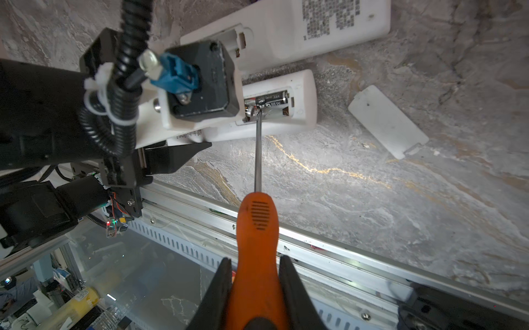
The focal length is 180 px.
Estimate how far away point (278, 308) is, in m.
0.07
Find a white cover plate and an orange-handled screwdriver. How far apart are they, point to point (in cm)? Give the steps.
White cover plate: at (386, 120), depth ≈ 14.9 cm
Orange-handled screwdriver: at (258, 228), depth ≈ 8.8 cm
Offset across the image ≈ 12.2 cm
Depth offset = 14.9 - 8.8 = 6.1 cm
Distance = sqrt(offset across the image^2 + depth offset^2) = sqrt(12.2^2 + 6.1^2) = 13.6 cm
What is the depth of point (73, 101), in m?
0.11
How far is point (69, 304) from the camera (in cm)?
57.0
